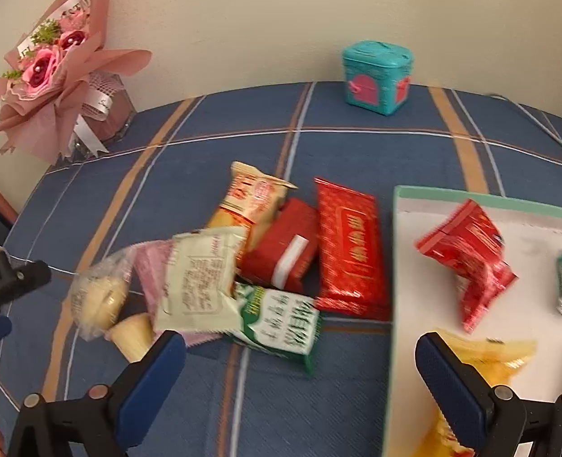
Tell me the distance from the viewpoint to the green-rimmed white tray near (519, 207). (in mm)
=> 191 millimeters
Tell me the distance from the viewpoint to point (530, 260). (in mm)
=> 179 millimeters
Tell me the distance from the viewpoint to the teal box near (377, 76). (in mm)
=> 291 millimeters
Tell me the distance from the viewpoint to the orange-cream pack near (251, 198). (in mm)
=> 230 millimeters
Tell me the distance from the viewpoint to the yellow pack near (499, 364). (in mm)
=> 104 millimeters
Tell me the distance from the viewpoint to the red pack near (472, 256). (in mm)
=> 150 millimeters
